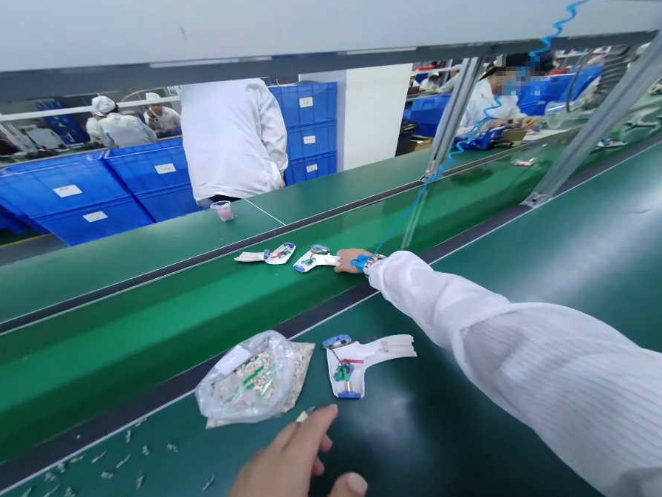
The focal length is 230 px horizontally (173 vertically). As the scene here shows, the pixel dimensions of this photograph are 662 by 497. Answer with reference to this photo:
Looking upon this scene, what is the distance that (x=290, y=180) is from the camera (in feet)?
6.58

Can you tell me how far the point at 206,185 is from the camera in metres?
1.01

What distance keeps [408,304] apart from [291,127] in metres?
1.82

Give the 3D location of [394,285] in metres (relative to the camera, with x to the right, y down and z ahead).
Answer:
(0.090, 0.071, 0.362)

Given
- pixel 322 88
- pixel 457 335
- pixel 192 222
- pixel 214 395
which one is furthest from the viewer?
pixel 322 88

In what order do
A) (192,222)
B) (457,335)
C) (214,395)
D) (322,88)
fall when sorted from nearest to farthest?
1. (457,335)
2. (214,395)
3. (192,222)
4. (322,88)

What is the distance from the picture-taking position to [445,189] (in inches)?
80.73

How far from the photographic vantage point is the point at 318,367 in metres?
0.37

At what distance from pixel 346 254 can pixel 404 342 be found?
0.25 meters

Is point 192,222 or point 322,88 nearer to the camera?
point 192,222

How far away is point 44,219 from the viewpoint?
3.850ft

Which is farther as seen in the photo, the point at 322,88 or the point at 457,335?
the point at 322,88

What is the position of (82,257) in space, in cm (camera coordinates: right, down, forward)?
(-78.5, 3.6, 62.9)

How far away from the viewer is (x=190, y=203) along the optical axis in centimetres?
153.9

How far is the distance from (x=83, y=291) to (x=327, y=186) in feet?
3.99

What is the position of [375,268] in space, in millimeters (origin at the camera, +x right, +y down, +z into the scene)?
(70, 44, 403)

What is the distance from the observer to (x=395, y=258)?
40.7 cm

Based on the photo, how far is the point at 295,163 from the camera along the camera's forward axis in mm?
1844

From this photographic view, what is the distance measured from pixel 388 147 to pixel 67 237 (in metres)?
2.87

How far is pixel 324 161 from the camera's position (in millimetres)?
2020

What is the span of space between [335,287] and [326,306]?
0.07 metres

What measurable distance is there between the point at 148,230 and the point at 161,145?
1246 mm
